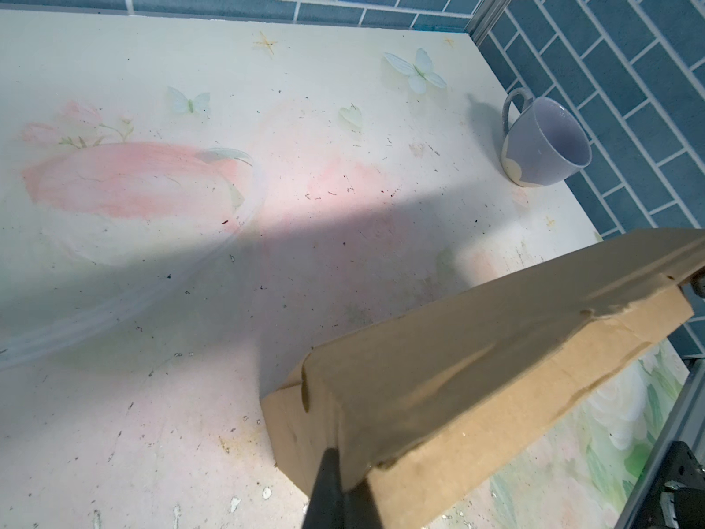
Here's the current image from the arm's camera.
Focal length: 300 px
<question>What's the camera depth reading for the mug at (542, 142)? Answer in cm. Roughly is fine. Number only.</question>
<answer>44</answer>
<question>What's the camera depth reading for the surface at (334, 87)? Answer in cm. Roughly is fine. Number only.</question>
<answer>42</answer>
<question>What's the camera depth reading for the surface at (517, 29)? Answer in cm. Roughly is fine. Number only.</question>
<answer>65</answer>
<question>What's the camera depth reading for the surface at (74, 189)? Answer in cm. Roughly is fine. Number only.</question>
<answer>24</answer>
